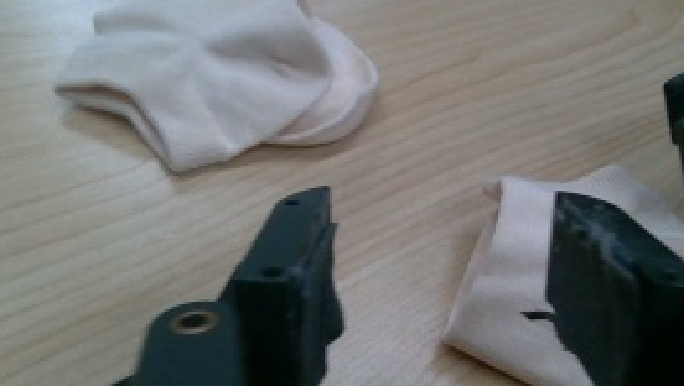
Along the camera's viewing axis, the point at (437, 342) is 0.15 meters out.
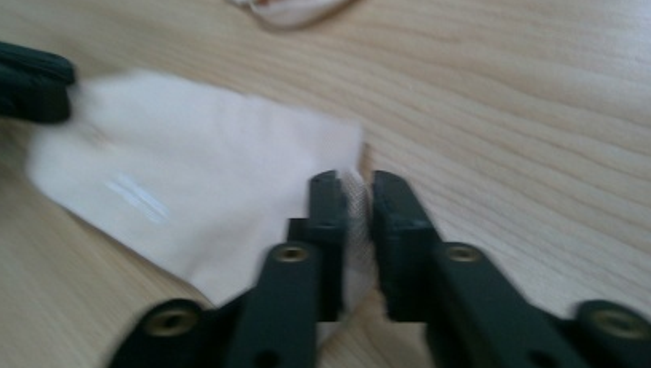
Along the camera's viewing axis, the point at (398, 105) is 0.15 meters out.
